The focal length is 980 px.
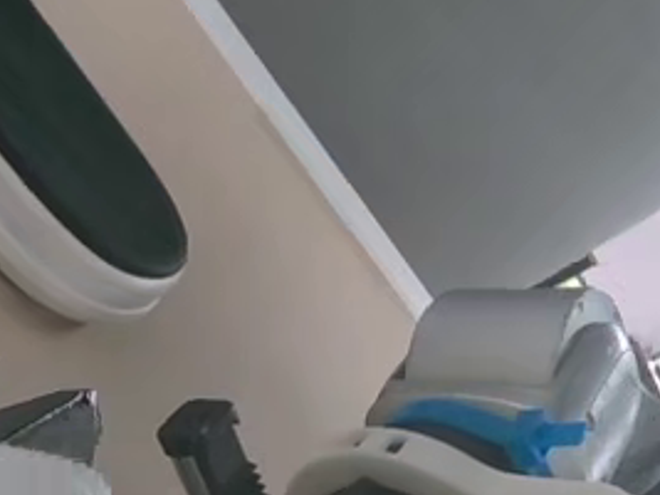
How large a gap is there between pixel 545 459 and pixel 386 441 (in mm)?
36

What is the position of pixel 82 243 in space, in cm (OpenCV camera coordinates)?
(-6.9, -0.1, 27.8)

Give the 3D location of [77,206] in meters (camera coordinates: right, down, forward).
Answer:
(-0.070, -0.011, 0.276)

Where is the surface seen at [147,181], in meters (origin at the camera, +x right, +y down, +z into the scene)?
(-0.060, -0.021, 0.330)

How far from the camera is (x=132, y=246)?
292 millimetres

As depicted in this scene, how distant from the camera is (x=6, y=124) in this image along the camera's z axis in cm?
26.7

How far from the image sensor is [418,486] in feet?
0.663

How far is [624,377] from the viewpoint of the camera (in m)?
0.254

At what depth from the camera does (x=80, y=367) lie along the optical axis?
0.294 meters

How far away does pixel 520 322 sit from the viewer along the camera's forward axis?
9.81 inches

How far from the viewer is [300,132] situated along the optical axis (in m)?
0.679

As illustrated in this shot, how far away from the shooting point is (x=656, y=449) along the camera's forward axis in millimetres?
267

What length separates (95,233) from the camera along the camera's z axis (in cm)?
27.9
